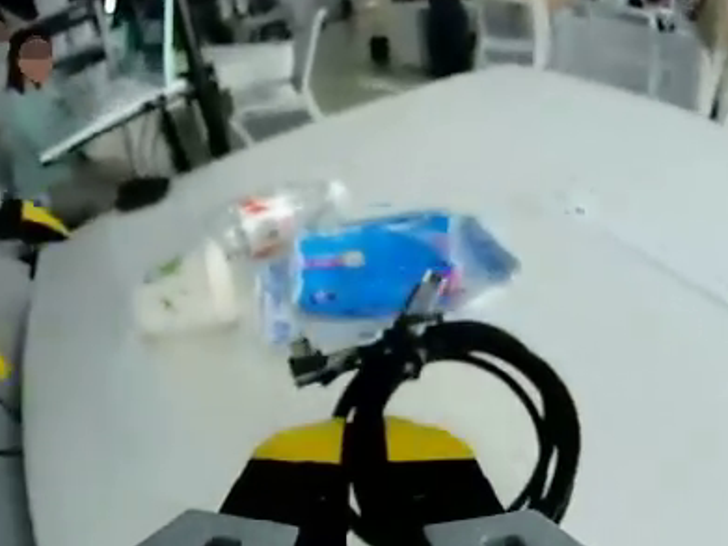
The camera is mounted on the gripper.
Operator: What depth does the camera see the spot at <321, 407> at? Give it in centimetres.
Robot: 25.7
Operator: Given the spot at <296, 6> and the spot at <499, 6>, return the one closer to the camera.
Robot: spot at <499, 6>
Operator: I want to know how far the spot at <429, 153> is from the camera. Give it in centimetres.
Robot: 52.8
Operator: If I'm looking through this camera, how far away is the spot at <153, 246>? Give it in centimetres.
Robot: 44.4
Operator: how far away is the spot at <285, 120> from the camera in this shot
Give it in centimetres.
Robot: 149.7
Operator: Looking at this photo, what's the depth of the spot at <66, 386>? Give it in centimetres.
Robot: 28.3
